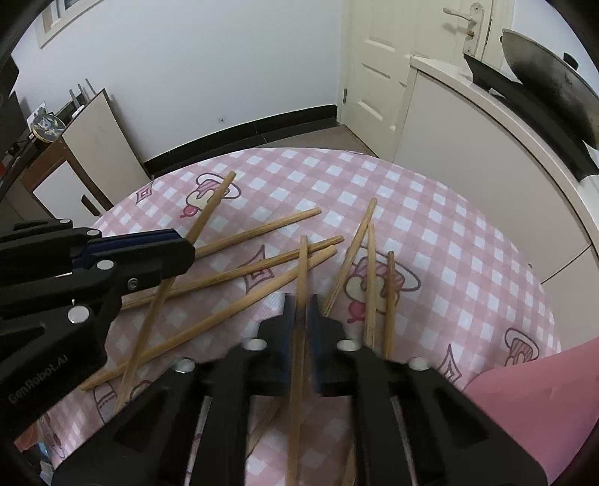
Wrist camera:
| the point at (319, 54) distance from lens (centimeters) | 105.5 |
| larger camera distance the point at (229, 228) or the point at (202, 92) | point at (202, 92) |
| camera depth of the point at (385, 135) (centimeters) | 111.0 |
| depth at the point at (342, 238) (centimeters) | 15.6 |
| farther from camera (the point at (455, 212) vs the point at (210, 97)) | point at (210, 97) |
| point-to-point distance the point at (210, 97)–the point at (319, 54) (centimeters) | 70.3 |
